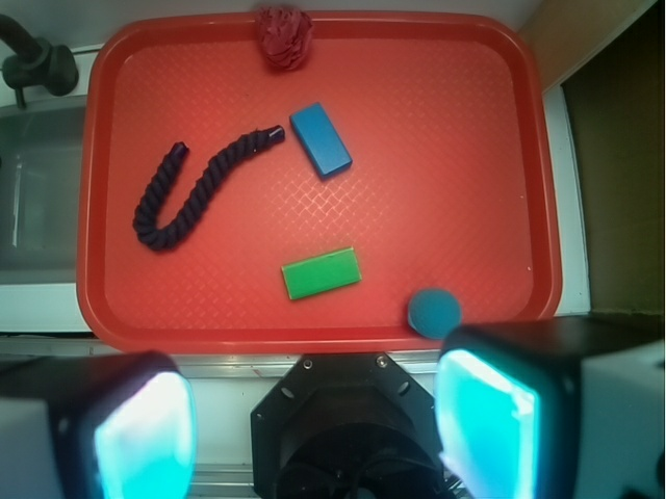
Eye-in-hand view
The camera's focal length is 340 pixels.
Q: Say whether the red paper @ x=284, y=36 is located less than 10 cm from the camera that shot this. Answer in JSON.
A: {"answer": false}
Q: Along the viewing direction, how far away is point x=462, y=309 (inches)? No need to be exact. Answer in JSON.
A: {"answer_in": 12}
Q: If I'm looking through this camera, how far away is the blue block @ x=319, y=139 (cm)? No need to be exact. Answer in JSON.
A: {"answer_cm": 31}
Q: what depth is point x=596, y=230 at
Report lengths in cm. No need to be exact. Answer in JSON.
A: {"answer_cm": 30}
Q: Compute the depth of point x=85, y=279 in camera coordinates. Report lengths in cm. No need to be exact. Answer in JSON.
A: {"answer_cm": 29}
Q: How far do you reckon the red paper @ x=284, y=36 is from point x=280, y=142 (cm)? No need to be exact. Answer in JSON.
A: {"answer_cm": 10}
